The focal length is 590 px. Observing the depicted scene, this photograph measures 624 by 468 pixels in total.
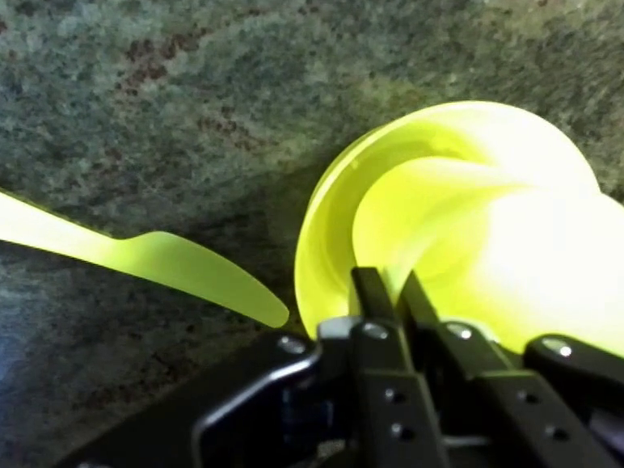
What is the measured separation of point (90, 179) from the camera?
0.24m

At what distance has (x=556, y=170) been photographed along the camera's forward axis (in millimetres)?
222

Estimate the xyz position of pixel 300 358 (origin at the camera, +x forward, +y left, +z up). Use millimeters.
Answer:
(116, 2, -25)

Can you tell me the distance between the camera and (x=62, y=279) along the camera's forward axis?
0.25m

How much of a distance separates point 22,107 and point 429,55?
163 mm

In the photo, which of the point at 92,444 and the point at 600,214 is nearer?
the point at 92,444

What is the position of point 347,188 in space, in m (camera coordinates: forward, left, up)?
(0.216, -0.013, 0.016)

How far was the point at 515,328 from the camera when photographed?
20.4cm

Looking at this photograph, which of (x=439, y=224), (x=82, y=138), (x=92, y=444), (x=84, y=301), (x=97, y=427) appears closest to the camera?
(x=92, y=444)

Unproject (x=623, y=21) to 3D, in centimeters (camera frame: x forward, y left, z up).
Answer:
(25.9, -12.9, 8.9)

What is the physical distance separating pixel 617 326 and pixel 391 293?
74 mm

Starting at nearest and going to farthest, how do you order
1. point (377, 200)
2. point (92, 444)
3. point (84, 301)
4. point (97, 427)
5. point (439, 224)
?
point (92, 444) → point (439, 224) → point (377, 200) → point (84, 301) → point (97, 427)

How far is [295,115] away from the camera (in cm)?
24.4

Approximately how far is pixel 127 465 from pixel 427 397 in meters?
0.05

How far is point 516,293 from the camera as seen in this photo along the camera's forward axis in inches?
8.04

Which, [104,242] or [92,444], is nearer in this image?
[92,444]

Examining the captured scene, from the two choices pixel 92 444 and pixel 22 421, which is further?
pixel 22 421

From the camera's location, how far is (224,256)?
25.7 cm

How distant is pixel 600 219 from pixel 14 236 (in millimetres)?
212

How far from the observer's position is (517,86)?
25.9 centimetres

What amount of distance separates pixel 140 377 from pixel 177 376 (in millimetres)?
17

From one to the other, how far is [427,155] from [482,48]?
58mm

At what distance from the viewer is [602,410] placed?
0.11 meters
